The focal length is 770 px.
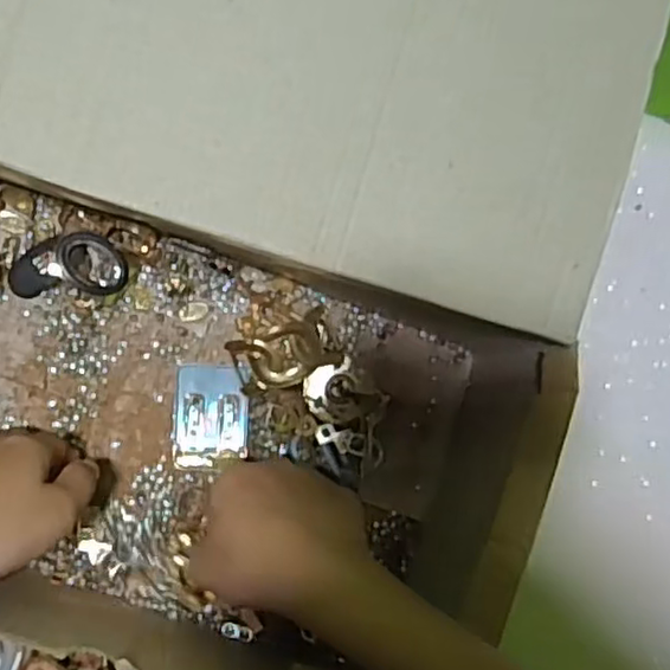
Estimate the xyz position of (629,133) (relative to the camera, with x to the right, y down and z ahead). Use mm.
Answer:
(134, -94, 388)

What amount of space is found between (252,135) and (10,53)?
117 millimetres

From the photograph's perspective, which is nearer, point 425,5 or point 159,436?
point 425,5

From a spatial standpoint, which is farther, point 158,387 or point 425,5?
point 158,387

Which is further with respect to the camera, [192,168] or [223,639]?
[223,639]

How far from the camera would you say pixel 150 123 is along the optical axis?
1.158 feet

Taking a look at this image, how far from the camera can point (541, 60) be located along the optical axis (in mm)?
388

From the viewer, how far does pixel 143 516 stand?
42.4 cm

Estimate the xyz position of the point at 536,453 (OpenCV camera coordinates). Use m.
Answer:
(0.091, 0.055, 0.379)

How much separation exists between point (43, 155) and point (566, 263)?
24.8cm

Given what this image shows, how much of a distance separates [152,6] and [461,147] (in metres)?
0.159

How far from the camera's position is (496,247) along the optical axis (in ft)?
1.246

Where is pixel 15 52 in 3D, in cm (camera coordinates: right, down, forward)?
(-14.7, -13.0, 33.8)

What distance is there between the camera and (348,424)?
444 mm

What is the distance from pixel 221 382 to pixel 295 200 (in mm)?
129

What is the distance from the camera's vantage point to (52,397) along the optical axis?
0.421 meters

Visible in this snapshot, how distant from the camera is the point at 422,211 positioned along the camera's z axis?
0.373 metres

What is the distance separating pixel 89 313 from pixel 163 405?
0.069 metres

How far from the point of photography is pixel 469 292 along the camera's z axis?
1.232ft

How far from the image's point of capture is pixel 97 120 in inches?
13.70

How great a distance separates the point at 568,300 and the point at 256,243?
14.8 cm
